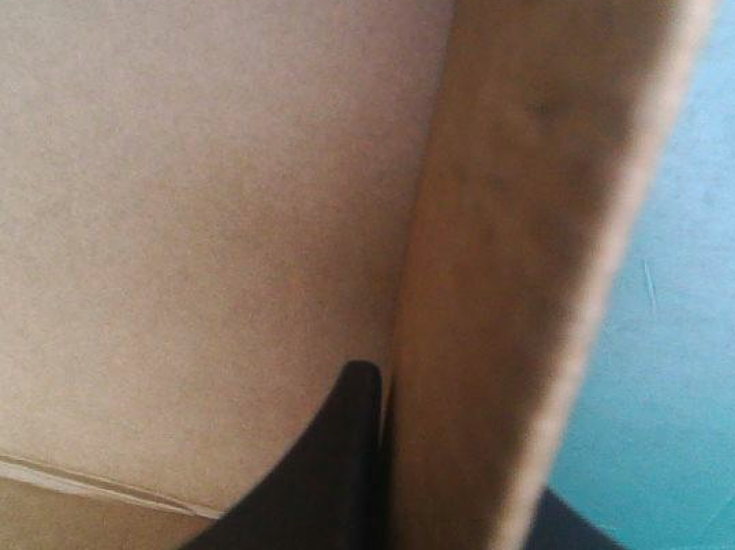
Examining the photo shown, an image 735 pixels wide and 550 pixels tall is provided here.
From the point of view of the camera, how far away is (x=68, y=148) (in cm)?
16.2

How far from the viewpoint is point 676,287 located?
6.06 inches

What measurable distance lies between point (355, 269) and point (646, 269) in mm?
67

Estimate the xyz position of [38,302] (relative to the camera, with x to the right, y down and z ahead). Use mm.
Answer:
(-83, 7, 176)

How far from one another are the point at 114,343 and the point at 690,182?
0.471ft

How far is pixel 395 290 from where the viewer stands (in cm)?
16.1

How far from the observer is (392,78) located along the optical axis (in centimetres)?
14.7

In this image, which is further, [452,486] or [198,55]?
[198,55]

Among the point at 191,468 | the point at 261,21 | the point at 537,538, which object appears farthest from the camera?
the point at 191,468

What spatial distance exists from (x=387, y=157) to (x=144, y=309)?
72 millimetres

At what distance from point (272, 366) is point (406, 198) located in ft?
0.180

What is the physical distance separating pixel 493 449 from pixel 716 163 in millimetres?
94

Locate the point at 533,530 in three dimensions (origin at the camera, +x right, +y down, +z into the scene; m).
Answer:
(0.017, 0.027, 0.072)

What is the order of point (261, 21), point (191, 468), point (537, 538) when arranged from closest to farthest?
point (537, 538) → point (261, 21) → point (191, 468)

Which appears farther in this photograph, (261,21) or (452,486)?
(261,21)

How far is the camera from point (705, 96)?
0.462 ft

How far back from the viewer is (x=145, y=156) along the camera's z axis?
0.160m

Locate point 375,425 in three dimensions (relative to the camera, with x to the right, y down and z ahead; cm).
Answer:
(0.1, 2.2, 9.9)

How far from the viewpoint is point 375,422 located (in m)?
0.099

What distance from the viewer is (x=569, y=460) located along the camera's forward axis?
0.171m

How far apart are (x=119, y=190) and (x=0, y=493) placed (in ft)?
0.304

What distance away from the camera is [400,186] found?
0.154 metres

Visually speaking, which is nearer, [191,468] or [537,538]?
[537,538]
